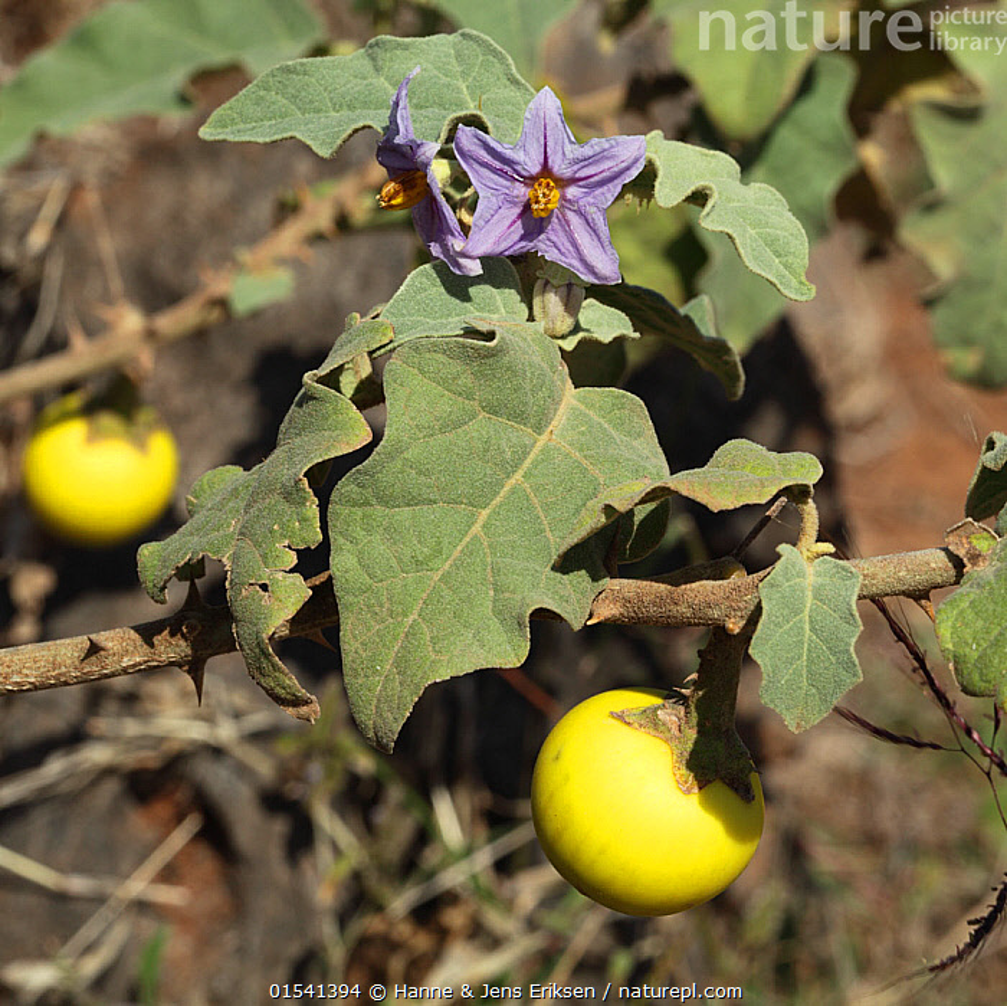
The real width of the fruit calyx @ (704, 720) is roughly 0.6 inches.
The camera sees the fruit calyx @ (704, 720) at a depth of 7.8 inches.
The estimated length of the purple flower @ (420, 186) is 1.0 inches.
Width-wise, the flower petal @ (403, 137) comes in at 0.3 inches.
